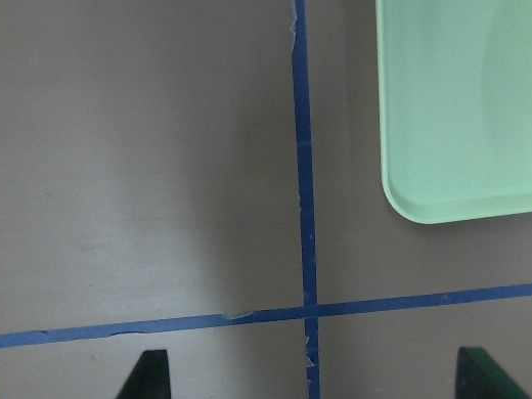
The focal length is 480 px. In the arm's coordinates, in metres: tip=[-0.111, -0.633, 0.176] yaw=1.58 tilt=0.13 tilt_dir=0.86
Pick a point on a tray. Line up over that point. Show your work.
Tray: at (486, 137)
Spot straight below the gripper: (274, 227)
Gap right in the image ≈ 0.144 m
Gap up in the image ≈ 0.057 m
Image right, in the arm's axes = (cos(yaw), sin(yaw)) = (cos(1.58), sin(1.58)) = (-0.009, 1.000)
Image up, in the arm's axes = (-sin(yaw), cos(yaw)) = (-1.000, -0.009)
Move = gap right × image right + gap up × image up = 0.144 × (-0.009, 1.000) + 0.057 × (-1.000, -0.009) = (-0.058, 0.143) m
Goal = tip + move = (-0.111, -0.633) + (-0.058, 0.143) = (-0.169, -0.490) m
Distance to move = √((-0.058)² + 0.143²) = 0.154 m
Already lined up (within 0.02 m)? 0.154 ≥ 0.02, so no
